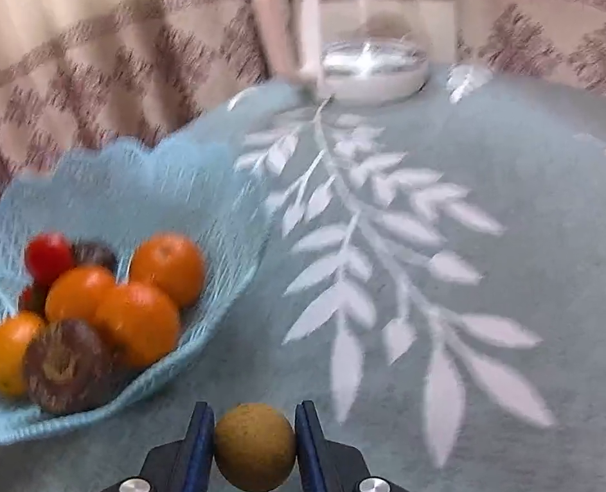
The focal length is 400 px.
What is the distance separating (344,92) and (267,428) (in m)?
0.383

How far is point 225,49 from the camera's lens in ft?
2.001

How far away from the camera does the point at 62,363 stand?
127mm

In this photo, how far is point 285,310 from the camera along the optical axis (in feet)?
0.639

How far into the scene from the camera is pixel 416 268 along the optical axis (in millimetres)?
206

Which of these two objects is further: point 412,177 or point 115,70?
point 115,70

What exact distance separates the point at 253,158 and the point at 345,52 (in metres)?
0.223

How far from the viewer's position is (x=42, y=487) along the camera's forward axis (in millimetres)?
122

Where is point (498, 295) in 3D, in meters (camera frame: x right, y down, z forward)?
(0.100, 0.021, 0.184)

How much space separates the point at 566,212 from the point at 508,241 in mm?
65

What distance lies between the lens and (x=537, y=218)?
22.7 centimetres

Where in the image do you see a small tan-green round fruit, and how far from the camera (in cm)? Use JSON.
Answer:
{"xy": [254, 448], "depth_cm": 9.8}

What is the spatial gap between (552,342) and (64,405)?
0.703 feet

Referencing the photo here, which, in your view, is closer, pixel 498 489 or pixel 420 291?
pixel 498 489

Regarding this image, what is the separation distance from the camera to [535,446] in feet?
0.402

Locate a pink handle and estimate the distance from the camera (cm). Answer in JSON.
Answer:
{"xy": [270, 14], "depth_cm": 33.9}

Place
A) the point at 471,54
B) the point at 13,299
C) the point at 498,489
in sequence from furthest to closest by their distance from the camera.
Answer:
the point at 471,54 → the point at 13,299 → the point at 498,489

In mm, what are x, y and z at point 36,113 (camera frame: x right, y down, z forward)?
(-758, -431, 932)

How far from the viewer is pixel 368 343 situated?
6.80 inches
